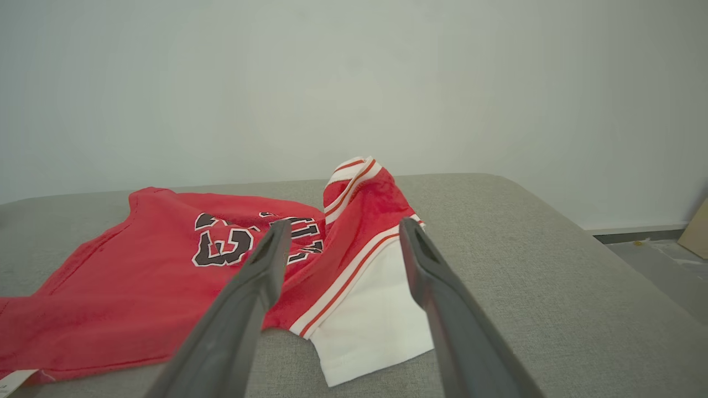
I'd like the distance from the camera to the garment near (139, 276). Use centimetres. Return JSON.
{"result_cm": 27.3}

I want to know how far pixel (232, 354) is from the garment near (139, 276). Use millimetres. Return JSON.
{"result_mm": 288}

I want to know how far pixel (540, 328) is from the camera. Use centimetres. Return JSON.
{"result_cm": 22.6}

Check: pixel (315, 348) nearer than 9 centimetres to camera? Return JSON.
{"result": false}

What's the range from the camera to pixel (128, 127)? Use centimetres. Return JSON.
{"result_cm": 60.9}

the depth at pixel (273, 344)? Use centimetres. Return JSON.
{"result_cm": 22.0}

